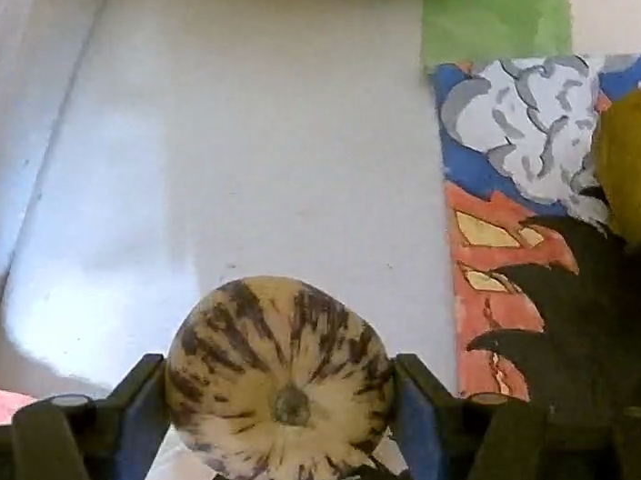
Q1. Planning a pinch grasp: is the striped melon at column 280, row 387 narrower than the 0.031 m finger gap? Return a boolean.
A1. false

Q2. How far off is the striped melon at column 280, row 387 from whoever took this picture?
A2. 0.125 m

